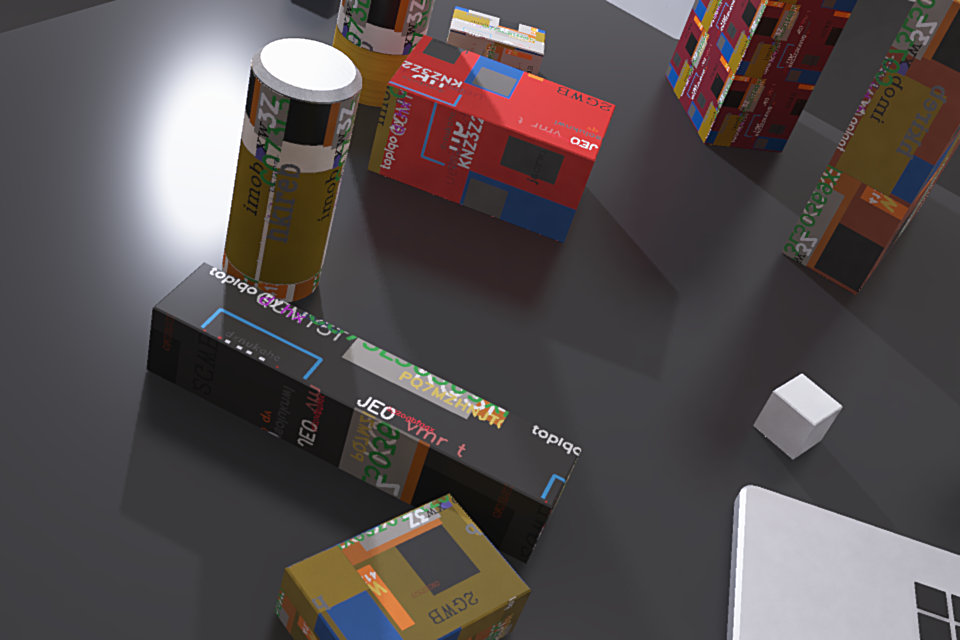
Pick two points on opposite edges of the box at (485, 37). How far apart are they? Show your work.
Real span ≈ 6.9 cm
Edge pixels: (450, 27), (543, 54)
Span in the image = √((543 − 450)² + (54 − 27)²) = 97 px
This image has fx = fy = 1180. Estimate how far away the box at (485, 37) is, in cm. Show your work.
Depth = focal length × real span ÷ span in the image = 1180 × 6.9 ÷ 97 = 83.9 cm
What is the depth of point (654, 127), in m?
0.88
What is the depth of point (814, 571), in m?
0.57
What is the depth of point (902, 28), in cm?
68.9
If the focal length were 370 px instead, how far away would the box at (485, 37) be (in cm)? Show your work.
Depth = focal length × real span ÷ span in the image = 370 × 6.9 ÷ 97 = 26.3 cm
